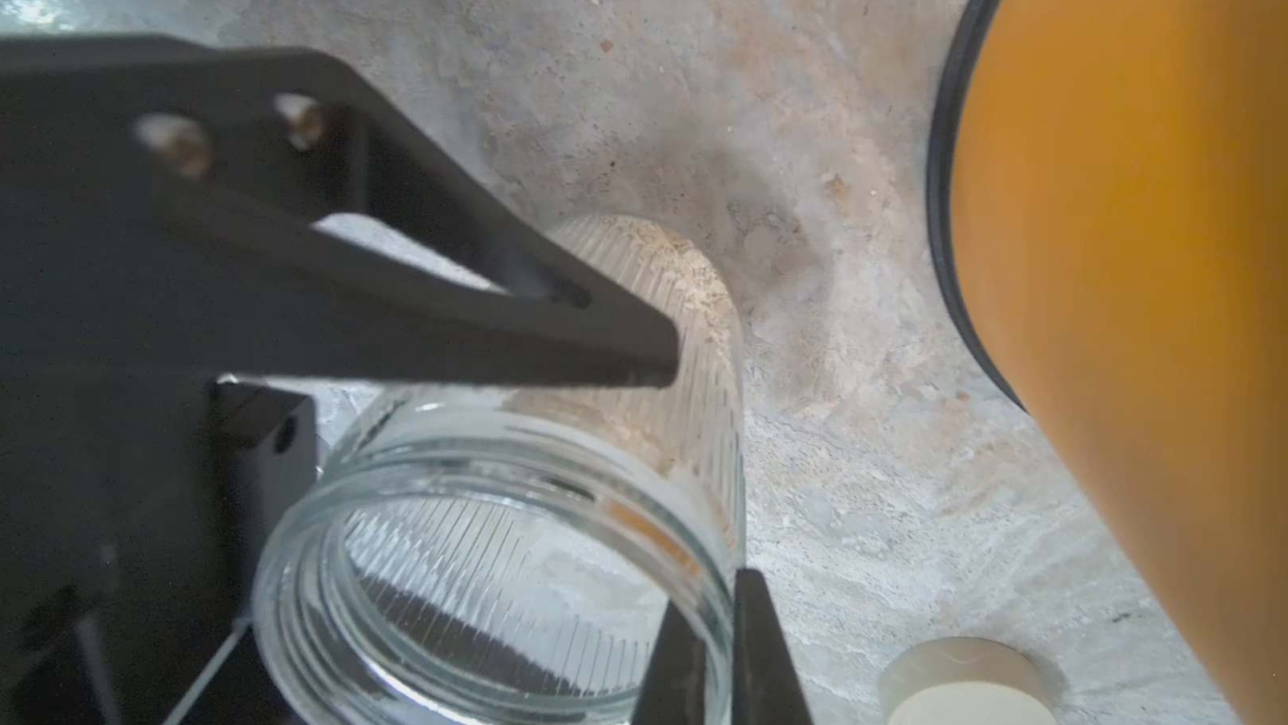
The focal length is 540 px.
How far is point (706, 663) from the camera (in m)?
0.076
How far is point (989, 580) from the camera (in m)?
0.248
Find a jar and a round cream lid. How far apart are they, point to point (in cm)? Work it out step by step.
Jar: pixel (476, 609), depth ≈ 12.3 cm
Round cream lid: pixel (961, 689), depth ≈ 25.8 cm
Gap in the image plane ≈ 20.5 cm
Depth gap = 25.8 - 12.3 = 13.5 cm
Straight-line distance = √(gap in the image plane² + depth gap²) = √(20.5² + 13.5²) = 24.5 cm
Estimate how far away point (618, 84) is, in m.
0.184
